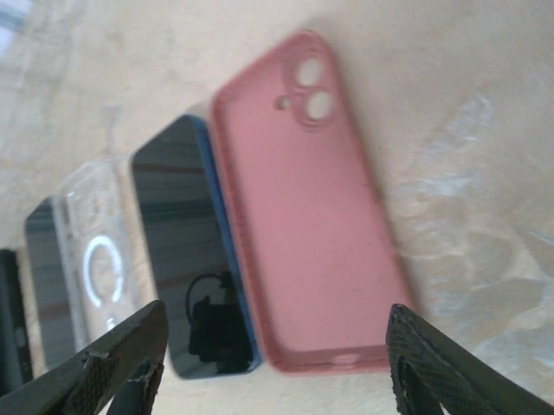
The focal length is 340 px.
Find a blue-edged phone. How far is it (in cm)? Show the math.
Position in the image: (191, 251)
Endpoints: (163, 131), (219, 375)
Span in the image = √((219 − 163)² + (375 − 131)²) = 250 px
True span ≈ 14.7 cm
Depth = focal length × true span / span in the image = 340 × 14.7 / 250 = 20.0 cm
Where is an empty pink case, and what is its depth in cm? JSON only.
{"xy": [307, 217], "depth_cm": 16.2}
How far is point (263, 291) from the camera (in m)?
0.174
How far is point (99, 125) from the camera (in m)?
0.274
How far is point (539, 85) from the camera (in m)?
0.113
